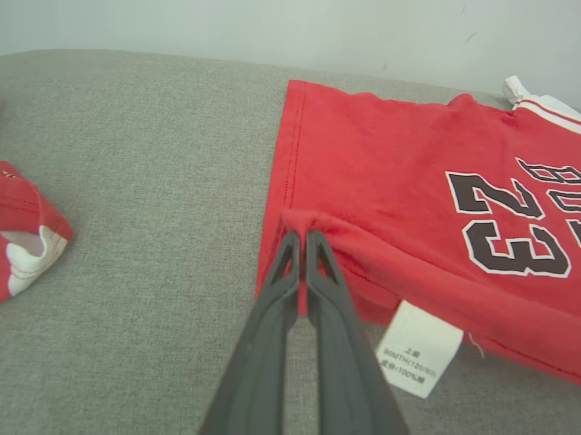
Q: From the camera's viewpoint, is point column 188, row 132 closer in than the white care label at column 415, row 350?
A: No
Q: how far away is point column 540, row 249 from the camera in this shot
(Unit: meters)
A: 0.199 meters
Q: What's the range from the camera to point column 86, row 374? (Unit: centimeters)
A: 14.4 centimeters
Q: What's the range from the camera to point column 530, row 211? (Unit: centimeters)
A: 21.8 centimeters
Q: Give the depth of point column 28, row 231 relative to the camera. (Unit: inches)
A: 6.2 inches
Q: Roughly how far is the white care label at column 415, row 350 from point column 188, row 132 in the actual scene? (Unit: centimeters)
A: 21.3 centimeters
